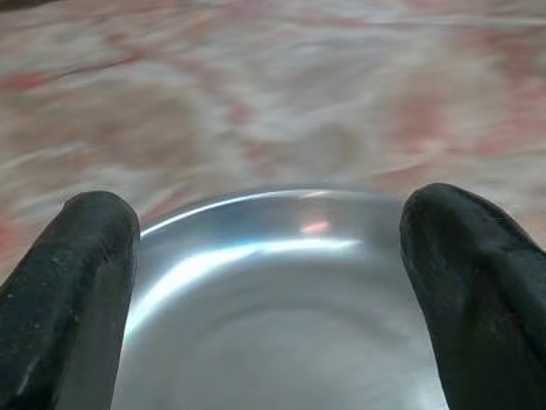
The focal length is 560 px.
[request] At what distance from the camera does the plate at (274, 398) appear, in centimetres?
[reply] About 20.8 centimetres
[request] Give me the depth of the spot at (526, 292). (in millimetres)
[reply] About 68 millimetres
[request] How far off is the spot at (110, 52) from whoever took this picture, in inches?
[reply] About 23.2 inches
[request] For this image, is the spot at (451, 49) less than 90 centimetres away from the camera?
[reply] Yes
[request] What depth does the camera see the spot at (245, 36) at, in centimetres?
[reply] About 57.9 centimetres
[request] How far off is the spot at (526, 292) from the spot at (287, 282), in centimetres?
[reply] About 18.8 centimetres
